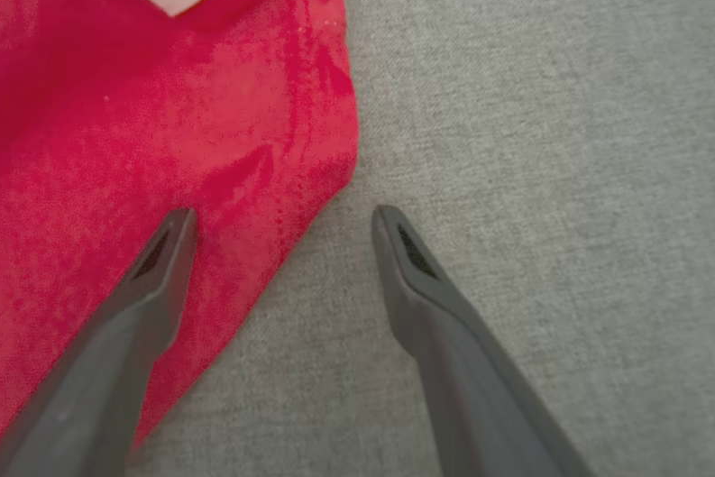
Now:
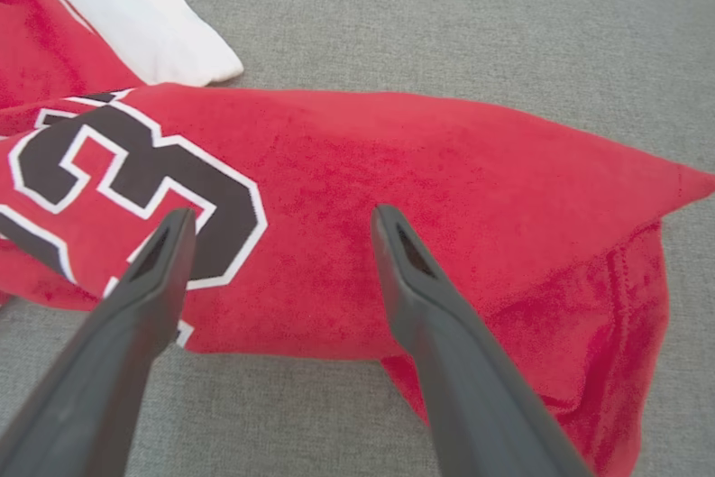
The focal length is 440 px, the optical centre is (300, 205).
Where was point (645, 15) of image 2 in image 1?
out of view
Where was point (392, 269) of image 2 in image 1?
on the gripper
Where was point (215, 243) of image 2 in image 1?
out of view
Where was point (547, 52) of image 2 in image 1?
[629, 0]
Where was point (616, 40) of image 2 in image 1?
out of view
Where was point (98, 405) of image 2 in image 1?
on the gripper
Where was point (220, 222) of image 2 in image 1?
out of view
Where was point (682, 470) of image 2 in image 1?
out of view
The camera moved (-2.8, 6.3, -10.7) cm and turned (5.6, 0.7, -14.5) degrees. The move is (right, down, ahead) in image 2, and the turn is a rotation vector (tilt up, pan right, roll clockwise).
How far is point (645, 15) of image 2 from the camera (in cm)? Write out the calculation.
In image 1: out of view, so can't triangulate
Estimated depth ≈ 26.8 cm
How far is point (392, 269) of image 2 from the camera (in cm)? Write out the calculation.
In image 1: it moves with the camera, so can't triangulate
Estimated depth ≈ 9.1 cm
